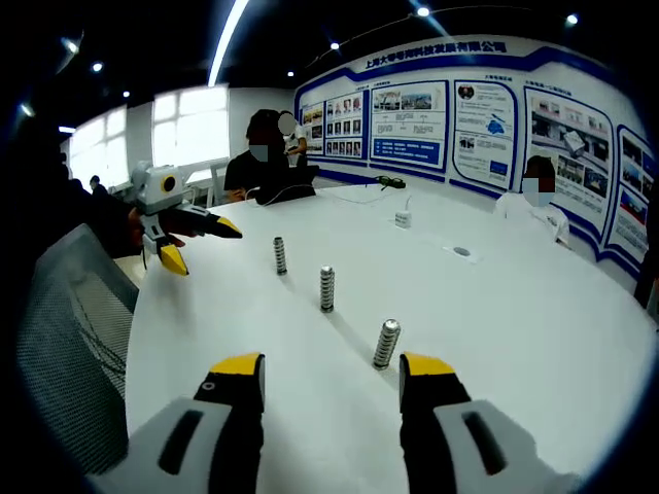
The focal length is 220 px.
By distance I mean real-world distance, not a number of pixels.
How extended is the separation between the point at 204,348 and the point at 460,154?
2372mm

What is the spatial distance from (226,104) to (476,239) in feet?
16.00

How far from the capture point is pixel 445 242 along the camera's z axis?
0.45 m

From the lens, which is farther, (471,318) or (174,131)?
(174,131)

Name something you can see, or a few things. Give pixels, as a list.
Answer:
- mesh chair [72,340]

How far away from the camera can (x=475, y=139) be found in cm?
153.9

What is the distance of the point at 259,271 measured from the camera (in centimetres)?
33.2

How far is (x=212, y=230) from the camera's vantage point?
0.30 m

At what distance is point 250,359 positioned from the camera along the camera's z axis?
0.09 m

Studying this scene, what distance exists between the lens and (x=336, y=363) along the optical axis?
0.19m

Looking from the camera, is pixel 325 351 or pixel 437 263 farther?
pixel 437 263

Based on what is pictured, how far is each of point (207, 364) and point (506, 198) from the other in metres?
1.43

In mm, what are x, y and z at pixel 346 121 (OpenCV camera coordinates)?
(201, -2072, 2943)

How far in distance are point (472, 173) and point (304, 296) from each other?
2.17m

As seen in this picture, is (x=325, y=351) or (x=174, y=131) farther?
(x=174, y=131)

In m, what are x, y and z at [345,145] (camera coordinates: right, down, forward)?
(0.188, -1.728, 3.147)

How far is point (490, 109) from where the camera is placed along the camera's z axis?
1.26 meters

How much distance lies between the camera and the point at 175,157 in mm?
3165
